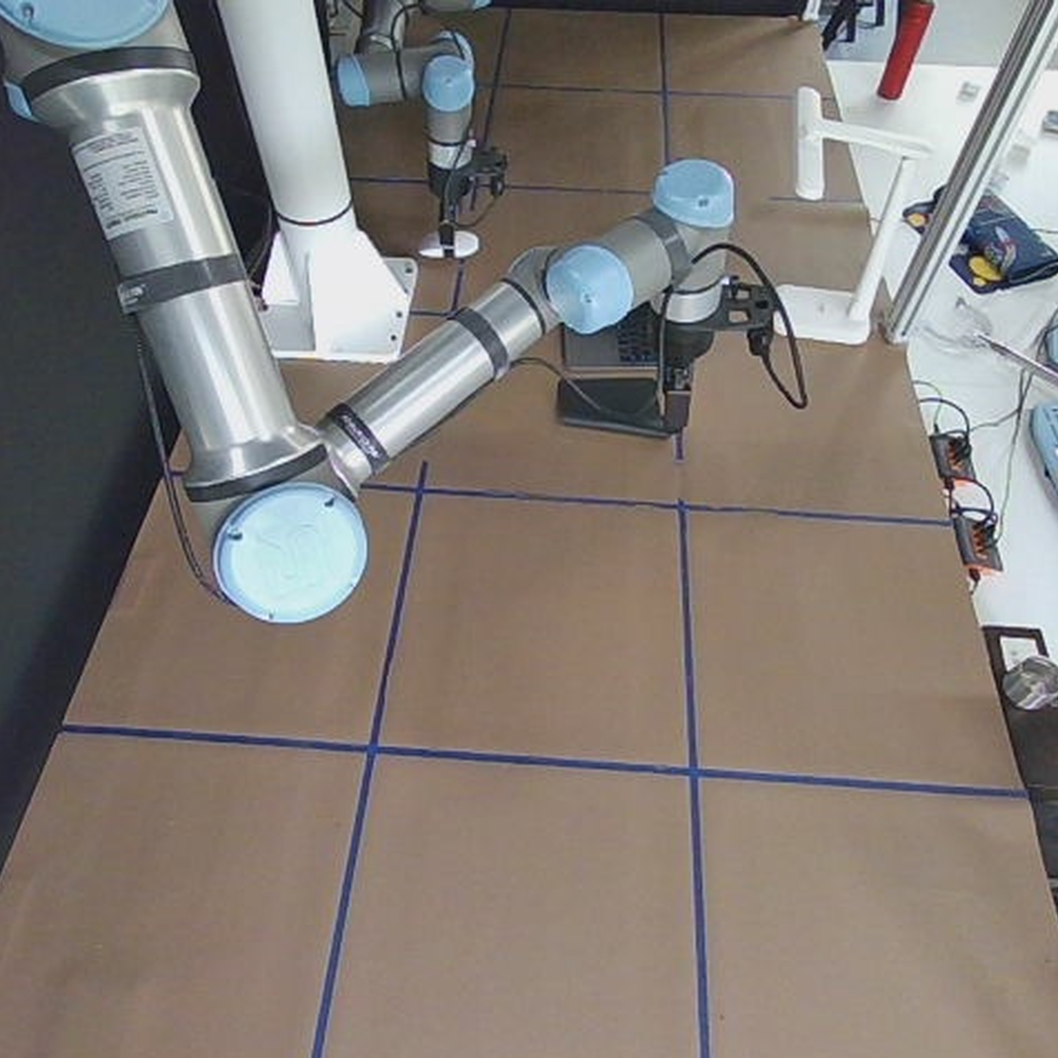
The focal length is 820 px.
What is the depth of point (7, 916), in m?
0.914
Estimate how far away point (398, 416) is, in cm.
81.7
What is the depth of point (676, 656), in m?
1.093
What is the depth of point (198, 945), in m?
0.897
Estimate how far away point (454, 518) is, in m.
1.226
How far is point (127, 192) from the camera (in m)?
0.566
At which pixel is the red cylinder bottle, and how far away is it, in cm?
(910, 36), 200.9 cm
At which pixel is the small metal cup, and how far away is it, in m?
(1034, 681), 1.082 m
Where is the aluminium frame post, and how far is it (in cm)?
(1034, 36), 102.1 cm
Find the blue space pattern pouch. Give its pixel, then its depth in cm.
(996, 250), 171.5 cm
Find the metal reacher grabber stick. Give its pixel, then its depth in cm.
(967, 325), 161.8 cm
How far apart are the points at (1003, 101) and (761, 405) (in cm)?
51.5
